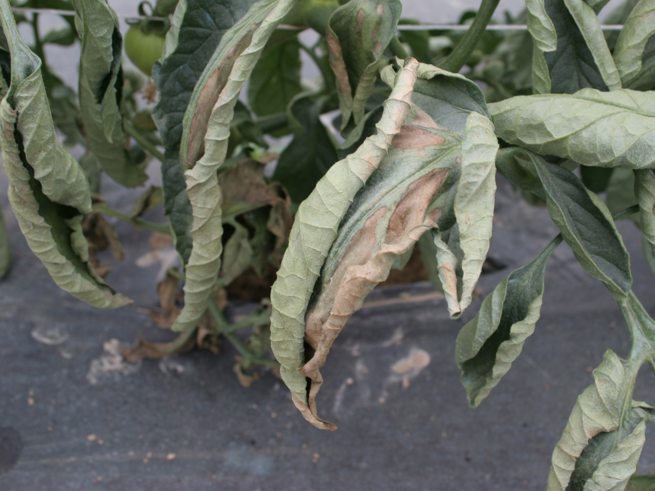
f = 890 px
1. Looking at this photo, what's the depth of the hairy stem at pixel (487,0) in millimetres? A rough figure will do.
599
